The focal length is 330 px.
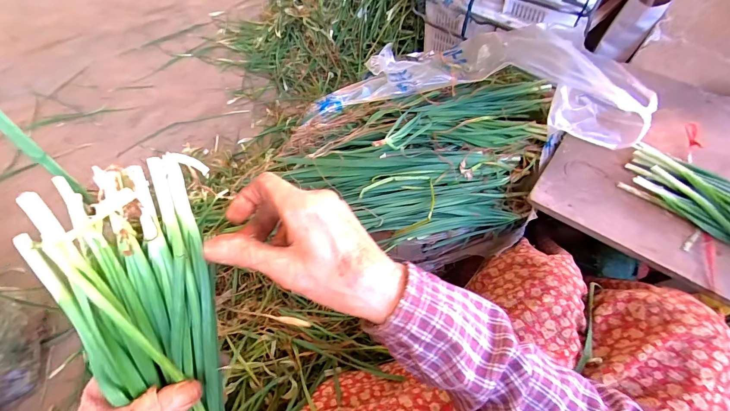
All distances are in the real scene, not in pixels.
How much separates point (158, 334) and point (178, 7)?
214.6cm

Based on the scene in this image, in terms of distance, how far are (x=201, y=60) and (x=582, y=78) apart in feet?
5.001

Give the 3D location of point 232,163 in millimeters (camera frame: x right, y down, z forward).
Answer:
(-426, -134, 1075)

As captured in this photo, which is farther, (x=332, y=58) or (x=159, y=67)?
(x=159, y=67)

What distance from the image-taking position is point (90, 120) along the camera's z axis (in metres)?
1.249

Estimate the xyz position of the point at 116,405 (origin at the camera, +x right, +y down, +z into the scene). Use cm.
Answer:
(-17.0, 13.7, 22.9)

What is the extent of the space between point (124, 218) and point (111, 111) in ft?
4.617

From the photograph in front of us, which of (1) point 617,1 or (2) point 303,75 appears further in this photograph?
(2) point 303,75

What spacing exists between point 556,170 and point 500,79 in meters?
0.373

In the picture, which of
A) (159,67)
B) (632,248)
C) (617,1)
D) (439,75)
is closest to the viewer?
(632,248)

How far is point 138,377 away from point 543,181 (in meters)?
0.544

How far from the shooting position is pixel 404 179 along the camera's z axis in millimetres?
549

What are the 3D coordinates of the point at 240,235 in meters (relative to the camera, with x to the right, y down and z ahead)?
(-0.083, 0.020, 0.224)

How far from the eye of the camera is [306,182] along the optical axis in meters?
0.548

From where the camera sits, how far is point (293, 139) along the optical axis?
0.619 meters

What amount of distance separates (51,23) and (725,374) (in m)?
2.683

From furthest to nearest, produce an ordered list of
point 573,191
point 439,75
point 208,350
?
point 439,75 > point 573,191 > point 208,350

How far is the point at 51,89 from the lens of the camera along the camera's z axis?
1.396m

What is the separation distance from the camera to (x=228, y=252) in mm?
219

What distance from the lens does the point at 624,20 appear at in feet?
2.786

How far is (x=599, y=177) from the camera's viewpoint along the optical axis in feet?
1.770

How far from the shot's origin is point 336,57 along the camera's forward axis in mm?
1331

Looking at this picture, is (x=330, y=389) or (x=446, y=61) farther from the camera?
(x=446, y=61)
